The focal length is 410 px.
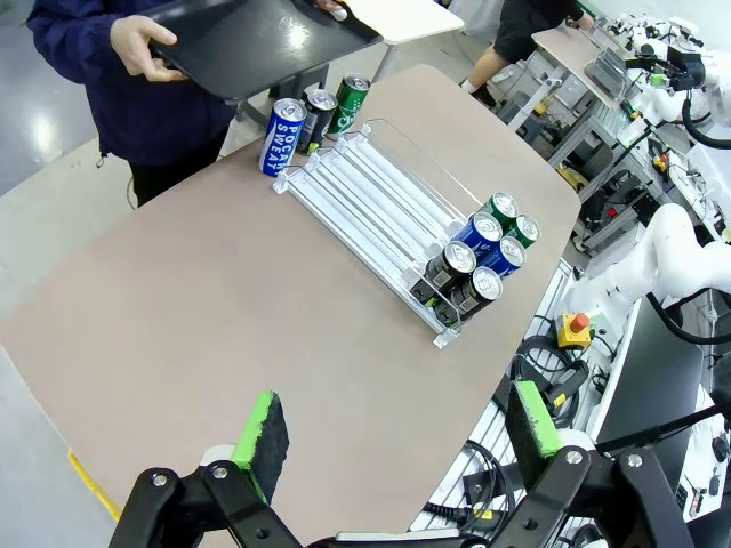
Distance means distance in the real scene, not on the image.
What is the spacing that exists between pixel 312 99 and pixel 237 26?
0.18m

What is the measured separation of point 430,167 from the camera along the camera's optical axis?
83.2 centimetres

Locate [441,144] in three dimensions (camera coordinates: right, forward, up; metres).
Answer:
(0.172, 0.889, 0.305)

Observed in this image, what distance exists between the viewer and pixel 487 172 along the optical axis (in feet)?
2.96

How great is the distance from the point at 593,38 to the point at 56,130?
335.9 cm

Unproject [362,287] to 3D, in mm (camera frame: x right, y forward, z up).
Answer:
(-4, 637, -12)

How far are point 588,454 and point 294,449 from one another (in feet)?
1.46

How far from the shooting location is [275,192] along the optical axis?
25.97 inches

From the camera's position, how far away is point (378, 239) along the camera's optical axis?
0.69 m

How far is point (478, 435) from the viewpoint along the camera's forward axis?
748mm

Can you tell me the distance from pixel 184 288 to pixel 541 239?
2.418 feet

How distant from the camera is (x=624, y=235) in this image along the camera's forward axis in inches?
83.58

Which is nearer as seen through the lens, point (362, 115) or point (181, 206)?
point (181, 206)

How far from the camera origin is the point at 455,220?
0.77m

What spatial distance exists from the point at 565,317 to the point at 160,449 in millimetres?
885

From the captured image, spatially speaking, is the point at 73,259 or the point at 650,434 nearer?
the point at 73,259

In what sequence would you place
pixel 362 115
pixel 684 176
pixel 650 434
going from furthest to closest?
pixel 684 176 > pixel 362 115 > pixel 650 434

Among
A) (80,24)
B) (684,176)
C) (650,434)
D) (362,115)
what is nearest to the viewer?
(80,24)

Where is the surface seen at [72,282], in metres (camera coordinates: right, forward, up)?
(-0.401, 0.469, -0.004)

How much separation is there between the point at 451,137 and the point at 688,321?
10.741 feet

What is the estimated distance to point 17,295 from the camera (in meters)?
1.15

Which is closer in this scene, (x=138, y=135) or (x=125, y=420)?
(x=125, y=420)

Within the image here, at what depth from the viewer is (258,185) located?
653 millimetres
